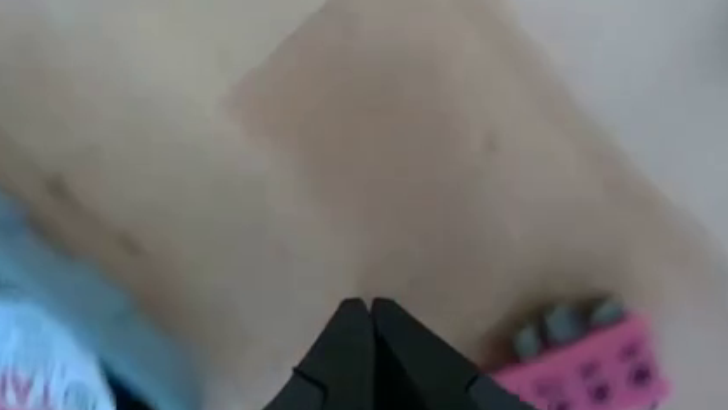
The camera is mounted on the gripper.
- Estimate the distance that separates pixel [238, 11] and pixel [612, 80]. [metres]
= 0.069
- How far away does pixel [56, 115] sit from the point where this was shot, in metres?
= 0.107
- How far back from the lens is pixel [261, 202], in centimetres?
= 10.9
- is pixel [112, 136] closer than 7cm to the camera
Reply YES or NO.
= NO
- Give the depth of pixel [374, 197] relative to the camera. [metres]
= 0.109
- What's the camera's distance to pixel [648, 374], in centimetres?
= 10.8
